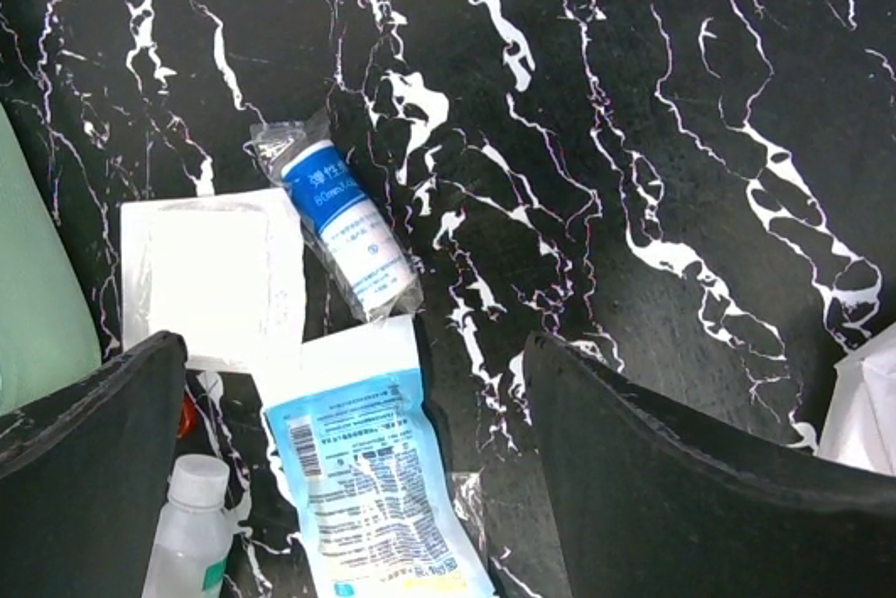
- the blue packet at (404, 588) depth (from camera): 32 centimetres
- the bottle at (194, 534) ahead of fingertips along the tool axis: 3 centimetres
- the blue packet at (404, 588) left-right offset from the gripper axis: 2 centimetres to the right
- required lateral move for the bottle at (194, 534): Left
